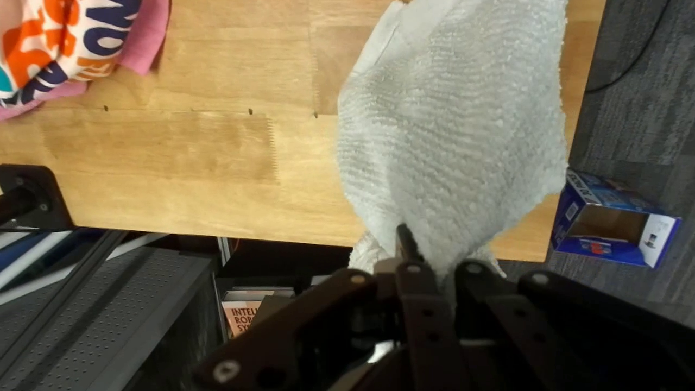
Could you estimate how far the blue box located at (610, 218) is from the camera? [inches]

62.4in

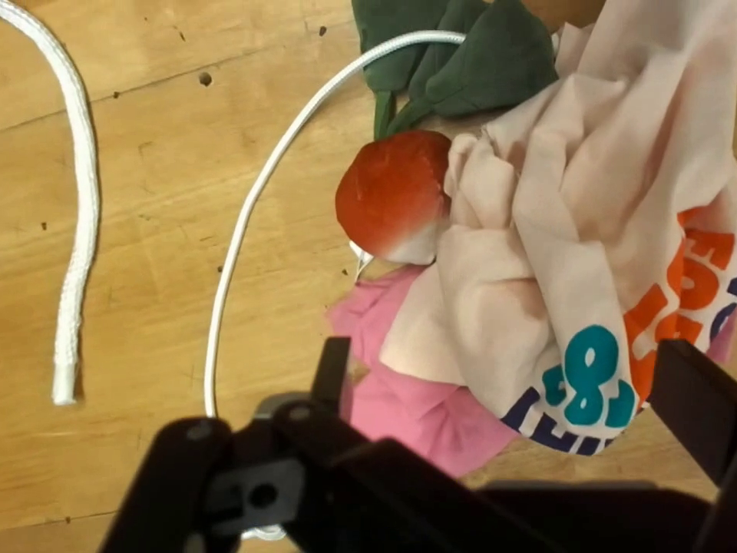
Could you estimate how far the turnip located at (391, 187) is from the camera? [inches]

12.3in

